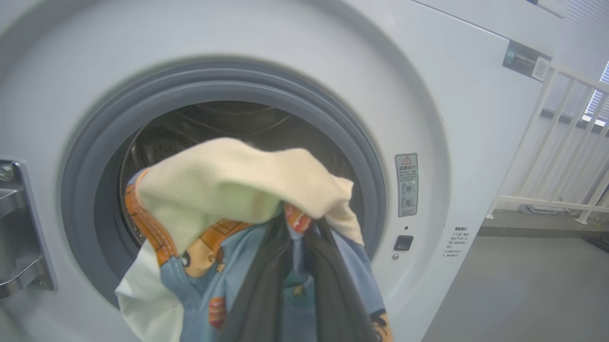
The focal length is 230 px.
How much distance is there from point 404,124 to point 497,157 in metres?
0.120

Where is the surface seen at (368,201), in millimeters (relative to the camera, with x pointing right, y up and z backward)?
(70, -39, -251)

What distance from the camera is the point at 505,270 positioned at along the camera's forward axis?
0.997 m

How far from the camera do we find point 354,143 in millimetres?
219

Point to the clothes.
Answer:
(228,180)

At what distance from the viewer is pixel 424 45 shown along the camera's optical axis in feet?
0.609

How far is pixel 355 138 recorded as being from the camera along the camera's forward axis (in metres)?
0.217

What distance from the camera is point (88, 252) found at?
0.203 meters

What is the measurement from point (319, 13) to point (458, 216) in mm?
258

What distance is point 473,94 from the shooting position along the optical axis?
21.2cm

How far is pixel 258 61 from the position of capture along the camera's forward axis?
0.587ft

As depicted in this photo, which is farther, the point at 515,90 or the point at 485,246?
the point at 485,246

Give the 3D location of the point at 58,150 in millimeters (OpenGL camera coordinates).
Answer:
(-186, 12, -170)

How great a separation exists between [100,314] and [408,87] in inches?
14.98

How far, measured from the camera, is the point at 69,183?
17.8cm

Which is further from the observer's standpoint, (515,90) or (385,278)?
(385,278)

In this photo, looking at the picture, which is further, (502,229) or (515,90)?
(502,229)

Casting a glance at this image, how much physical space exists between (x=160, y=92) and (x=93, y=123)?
0.054 metres
